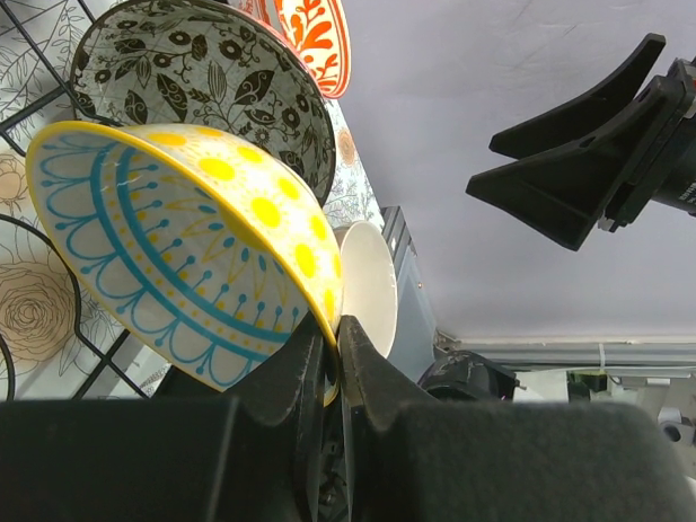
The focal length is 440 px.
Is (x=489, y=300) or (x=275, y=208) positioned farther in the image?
(x=489, y=300)

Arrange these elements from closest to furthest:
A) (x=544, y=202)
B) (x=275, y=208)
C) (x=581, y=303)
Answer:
1. (x=275, y=208)
2. (x=544, y=202)
3. (x=581, y=303)

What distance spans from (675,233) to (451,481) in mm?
630

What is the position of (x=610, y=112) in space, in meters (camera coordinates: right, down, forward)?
(0.182, -0.103, 0.310)

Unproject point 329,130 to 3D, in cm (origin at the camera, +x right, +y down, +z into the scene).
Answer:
(-0.7, -5.2, 17.7)

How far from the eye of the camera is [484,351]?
0.723m

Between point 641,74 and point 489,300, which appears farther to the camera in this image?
point 489,300

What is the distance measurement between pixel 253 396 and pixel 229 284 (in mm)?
120

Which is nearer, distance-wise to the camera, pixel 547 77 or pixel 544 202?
pixel 544 202

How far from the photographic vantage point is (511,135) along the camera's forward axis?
0.347 meters

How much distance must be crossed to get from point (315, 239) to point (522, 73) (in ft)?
1.379

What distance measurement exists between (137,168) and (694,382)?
2.512 feet

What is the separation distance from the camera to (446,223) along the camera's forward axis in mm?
614

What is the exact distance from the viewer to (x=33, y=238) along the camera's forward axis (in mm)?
185

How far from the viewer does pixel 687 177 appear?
0.253m

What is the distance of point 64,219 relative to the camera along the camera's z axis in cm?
15.2

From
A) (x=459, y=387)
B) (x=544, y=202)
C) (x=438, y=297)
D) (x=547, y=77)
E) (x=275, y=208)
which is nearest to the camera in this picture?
(x=275, y=208)

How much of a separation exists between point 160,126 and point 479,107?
439mm

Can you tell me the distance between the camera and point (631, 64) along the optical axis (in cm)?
29.1

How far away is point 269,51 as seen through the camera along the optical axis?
19.4cm

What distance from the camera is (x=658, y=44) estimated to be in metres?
0.282

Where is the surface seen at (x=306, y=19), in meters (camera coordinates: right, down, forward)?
(-0.034, -0.197, 0.361)

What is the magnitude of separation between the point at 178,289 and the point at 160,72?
0.105 meters
